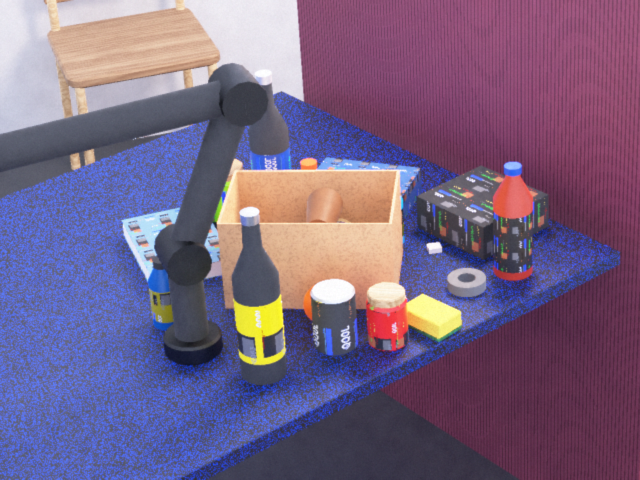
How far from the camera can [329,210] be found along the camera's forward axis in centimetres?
287.8

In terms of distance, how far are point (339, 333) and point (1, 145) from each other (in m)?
0.632

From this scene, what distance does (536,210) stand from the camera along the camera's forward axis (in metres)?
3.033

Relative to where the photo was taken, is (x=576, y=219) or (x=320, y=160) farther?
(x=320, y=160)

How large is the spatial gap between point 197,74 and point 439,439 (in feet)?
6.126

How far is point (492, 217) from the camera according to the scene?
2.977 metres

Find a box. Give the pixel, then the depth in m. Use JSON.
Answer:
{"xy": [470, 211], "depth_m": 3.002}

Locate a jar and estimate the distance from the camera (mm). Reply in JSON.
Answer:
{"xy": [387, 316], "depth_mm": 2699}

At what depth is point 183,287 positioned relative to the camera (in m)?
2.685

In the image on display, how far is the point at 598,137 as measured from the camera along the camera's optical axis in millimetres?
3018

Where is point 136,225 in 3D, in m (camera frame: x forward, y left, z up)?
(3.109, 0.348, 0.027)

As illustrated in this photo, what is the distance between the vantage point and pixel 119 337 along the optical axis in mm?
2829

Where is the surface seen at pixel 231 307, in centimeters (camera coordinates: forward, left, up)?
(288.9, 15.6, -11.9)

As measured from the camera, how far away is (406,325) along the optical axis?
273.1 cm

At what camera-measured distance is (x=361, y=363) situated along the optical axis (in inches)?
106.85

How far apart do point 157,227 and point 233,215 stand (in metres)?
0.217

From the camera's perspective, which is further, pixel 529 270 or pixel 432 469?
pixel 432 469

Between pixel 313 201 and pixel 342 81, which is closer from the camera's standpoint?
pixel 313 201

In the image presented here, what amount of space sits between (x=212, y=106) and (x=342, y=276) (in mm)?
438
